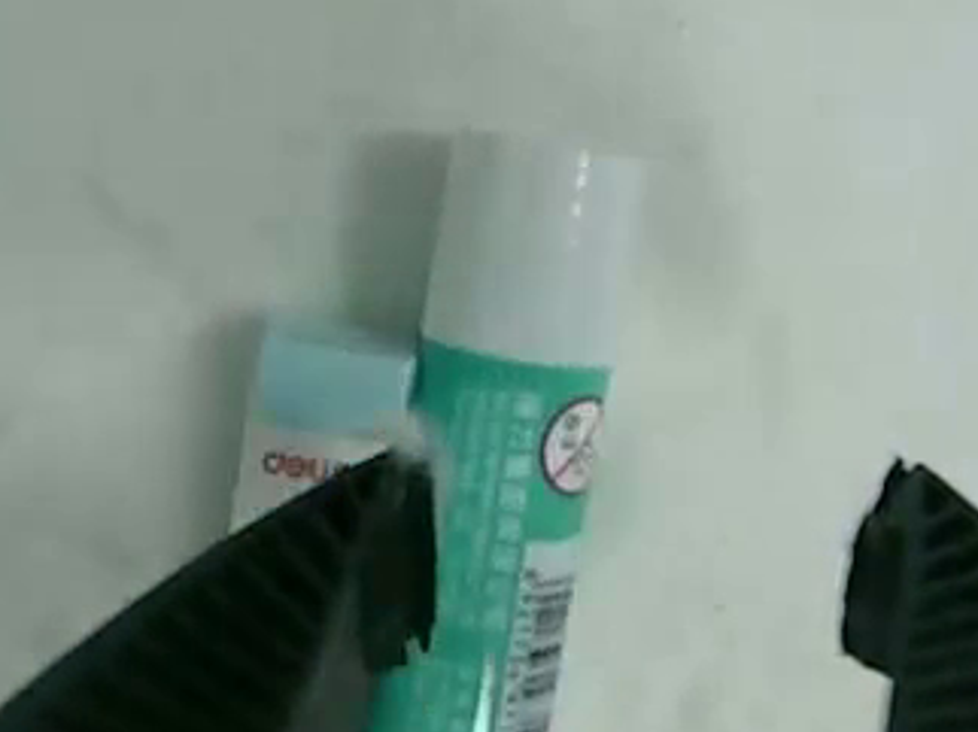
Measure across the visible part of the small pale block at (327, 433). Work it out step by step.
Actual size ≈ 1.5 cm
Edge pixels: (245, 420), (392, 444)
Size in pixels = √((392 − 245)² + (444 − 420)²) = 149 px
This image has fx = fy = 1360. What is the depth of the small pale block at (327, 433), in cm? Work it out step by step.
Depth = focal length × actual size / size in pixels = 1360 × 1.5 / 149 = 13.7 cm
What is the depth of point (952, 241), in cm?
15.7
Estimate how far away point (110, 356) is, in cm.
15.2
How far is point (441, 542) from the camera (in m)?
0.14
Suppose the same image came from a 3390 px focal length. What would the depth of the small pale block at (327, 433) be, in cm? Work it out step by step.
Depth = focal length × actual size / size in pixels = 3390 × 1.5 / 149 = 34.1 cm
